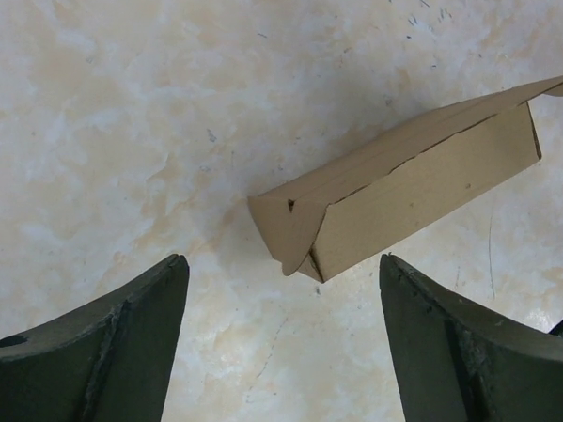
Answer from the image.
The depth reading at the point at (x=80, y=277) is 27.4 cm.
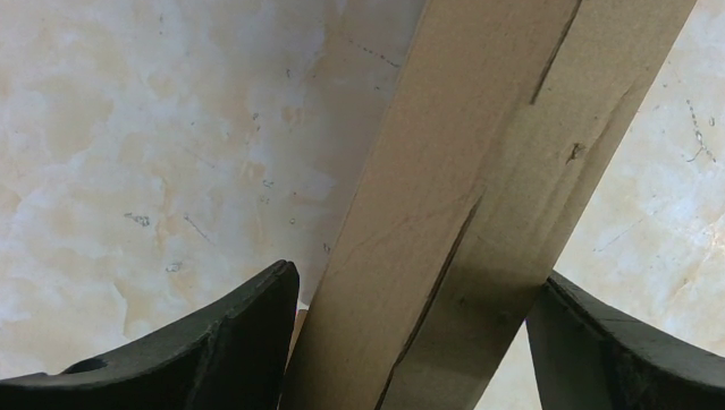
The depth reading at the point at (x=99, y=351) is 23.6 cm.
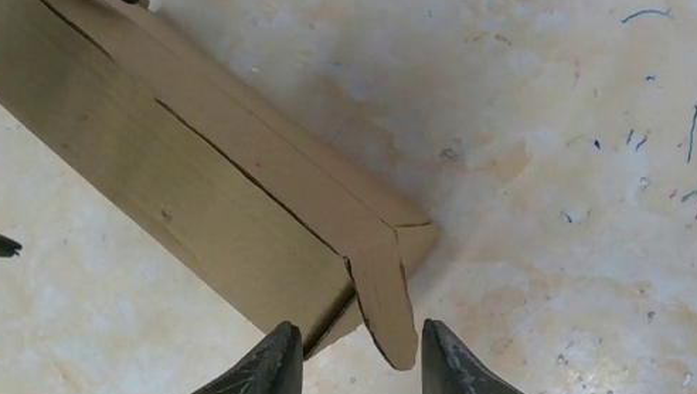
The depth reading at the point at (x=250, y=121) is 22.1 cm.
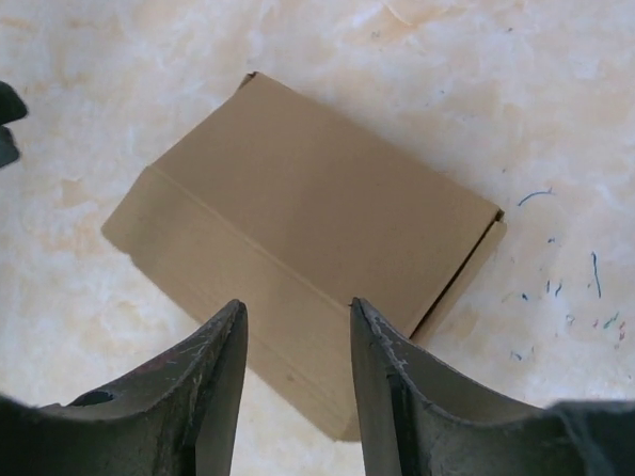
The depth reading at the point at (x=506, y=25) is 29.1 cm.
